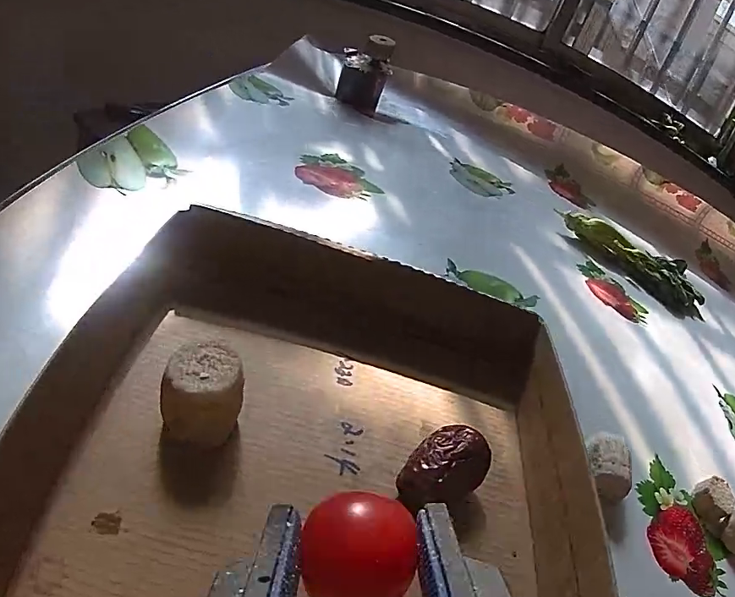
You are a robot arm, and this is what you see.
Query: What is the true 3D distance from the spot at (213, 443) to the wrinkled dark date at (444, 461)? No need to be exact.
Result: Close to 89 mm.
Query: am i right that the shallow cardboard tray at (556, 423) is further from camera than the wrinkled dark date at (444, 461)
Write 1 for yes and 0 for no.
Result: 1
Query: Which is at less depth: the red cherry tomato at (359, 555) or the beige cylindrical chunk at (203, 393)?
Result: Should be the red cherry tomato.
